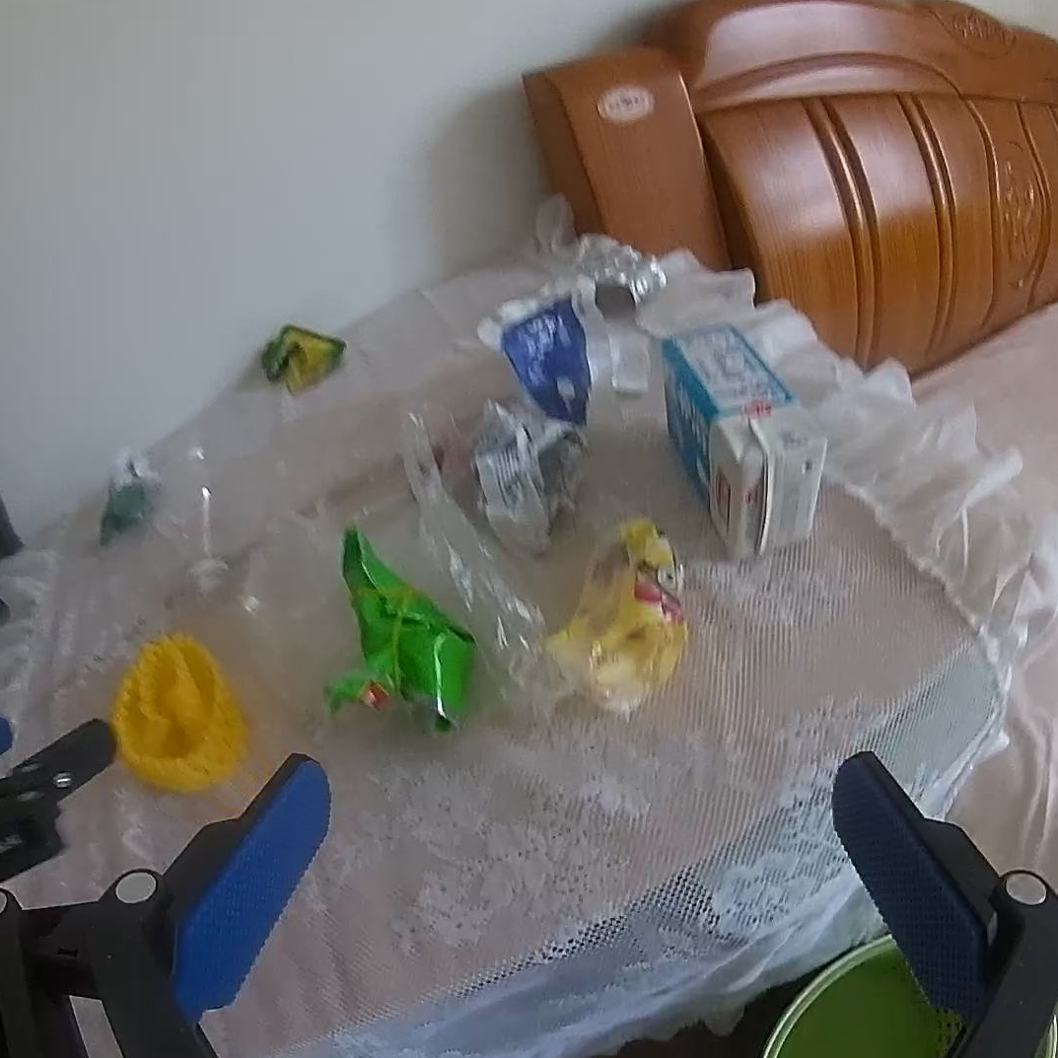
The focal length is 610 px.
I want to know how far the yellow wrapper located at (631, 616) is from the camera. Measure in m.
0.226
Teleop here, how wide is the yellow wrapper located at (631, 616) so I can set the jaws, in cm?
4.8
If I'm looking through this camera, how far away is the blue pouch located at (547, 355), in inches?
13.0
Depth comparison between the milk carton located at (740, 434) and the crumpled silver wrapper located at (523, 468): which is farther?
crumpled silver wrapper
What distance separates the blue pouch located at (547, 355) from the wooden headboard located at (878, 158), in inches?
22.3
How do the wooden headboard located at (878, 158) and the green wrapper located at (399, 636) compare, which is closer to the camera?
green wrapper
